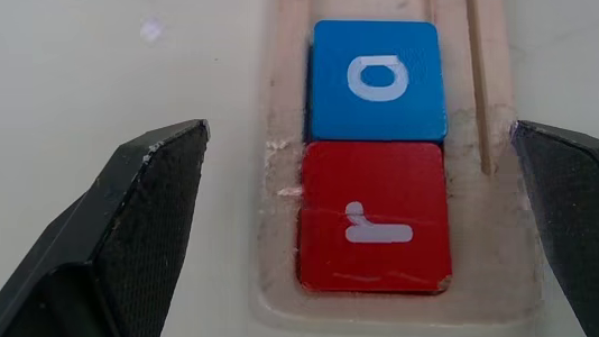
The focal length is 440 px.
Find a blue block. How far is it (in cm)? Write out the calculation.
Position in the image: (378, 90)
Endpoints: (312, 80), (442, 82)
Size in pixels = √((442 - 312)² + (82 - 80)²) = 130 px
Physical size ≈ 3.0 cm
Distance from the camera = focal length · physical size / size in pixels = 440 · 3.0 / 130 = 10.2 cm
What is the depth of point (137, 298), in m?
0.066
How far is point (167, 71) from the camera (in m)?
0.112
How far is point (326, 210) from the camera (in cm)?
9.3
